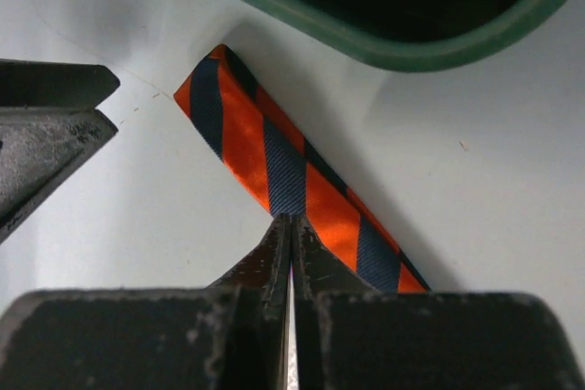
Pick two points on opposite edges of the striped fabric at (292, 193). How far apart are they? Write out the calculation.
Physical size ≈ 3.4 cm
Edge pixels: (270, 212), (327, 164)
Size in pixels = √((327 - 270)² + (212 - 164)²) = 75 px
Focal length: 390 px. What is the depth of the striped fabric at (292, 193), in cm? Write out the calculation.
Distance = focal length × physical size / size in pixels = 390 × 3.4 / 75 = 17.7 cm
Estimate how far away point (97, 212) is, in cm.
27.0
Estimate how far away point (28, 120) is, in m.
0.13
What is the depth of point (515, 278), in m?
0.15
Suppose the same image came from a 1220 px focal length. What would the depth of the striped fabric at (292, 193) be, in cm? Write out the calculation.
Distance = focal length × physical size / size in pixels = 1220 × 3.4 / 75 = 55.3 cm
